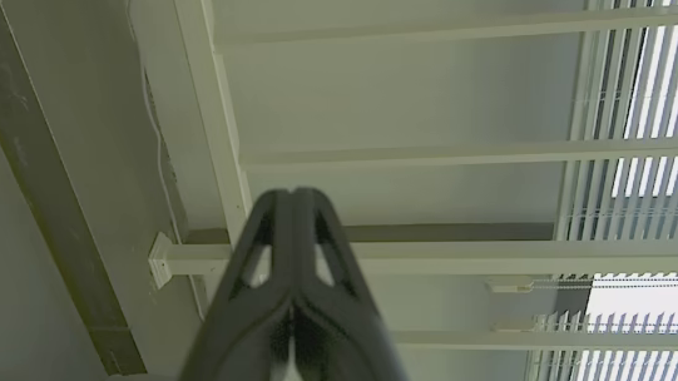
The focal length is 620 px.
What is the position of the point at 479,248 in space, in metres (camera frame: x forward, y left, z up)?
(1.024, -0.222, -0.093)

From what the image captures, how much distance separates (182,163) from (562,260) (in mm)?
678

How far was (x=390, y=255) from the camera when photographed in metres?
1.030

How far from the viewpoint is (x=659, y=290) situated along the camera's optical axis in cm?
115.9

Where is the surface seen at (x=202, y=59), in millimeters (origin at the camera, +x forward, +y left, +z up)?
(795, 182, 175)

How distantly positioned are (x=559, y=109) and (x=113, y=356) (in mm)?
867

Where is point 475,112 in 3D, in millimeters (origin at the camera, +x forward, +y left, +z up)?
(1122, -238, 141)

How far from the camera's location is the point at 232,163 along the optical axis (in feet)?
2.945

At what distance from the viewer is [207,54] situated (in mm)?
792

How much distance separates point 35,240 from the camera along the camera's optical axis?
804mm

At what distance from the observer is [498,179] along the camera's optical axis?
3.775 ft

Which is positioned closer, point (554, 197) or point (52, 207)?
point (52, 207)

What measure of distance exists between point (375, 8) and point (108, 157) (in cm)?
49.4

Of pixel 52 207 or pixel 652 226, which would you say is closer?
pixel 52 207

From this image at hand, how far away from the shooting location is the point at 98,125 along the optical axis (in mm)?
847

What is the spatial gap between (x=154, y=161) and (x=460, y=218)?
22.91 inches

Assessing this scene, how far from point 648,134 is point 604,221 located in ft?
0.588

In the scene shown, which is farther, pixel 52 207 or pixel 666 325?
pixel 666 325

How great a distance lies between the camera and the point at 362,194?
1.188 meters

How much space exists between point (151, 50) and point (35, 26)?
1.061ft

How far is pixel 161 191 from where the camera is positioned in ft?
3.556
